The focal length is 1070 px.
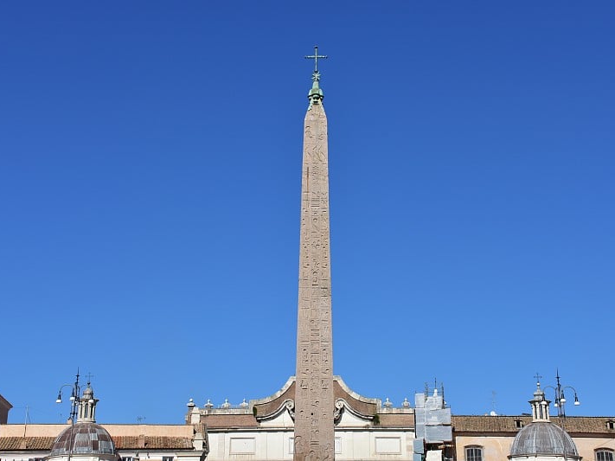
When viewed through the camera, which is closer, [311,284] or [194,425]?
[311,284]

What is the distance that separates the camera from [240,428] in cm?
5017

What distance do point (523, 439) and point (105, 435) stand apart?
18577 mm

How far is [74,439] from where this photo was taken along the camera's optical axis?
46.8 meters

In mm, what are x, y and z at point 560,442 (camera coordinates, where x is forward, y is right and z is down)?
(46733, 11019, 9245)

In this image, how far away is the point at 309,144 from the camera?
907 inches

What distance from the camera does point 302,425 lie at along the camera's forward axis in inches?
827

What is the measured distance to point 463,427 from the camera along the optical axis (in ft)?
170

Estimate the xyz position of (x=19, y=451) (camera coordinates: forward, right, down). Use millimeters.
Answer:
(49122, -13178, 10131)

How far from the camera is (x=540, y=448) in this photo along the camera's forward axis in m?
46.6

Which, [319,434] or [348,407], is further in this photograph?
[348,407]

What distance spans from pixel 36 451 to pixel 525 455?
22.1 metres

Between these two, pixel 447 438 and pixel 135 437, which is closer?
pixel 447 438

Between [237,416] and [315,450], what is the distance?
30540mm

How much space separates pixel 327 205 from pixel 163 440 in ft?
98.6

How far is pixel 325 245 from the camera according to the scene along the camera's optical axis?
22202 mm

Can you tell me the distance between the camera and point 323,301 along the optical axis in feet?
70.9

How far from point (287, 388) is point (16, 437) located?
12.9 m

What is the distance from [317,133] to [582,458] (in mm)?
32513

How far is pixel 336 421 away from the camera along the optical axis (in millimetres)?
50369

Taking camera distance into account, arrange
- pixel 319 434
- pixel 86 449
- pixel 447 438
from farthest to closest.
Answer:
pixel 86 449 → pixel 447 438 → pixel 319 434

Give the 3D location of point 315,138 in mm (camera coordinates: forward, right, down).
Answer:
(23031, 167, -1969)

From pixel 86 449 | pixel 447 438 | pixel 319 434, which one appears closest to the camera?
pixel 319 434
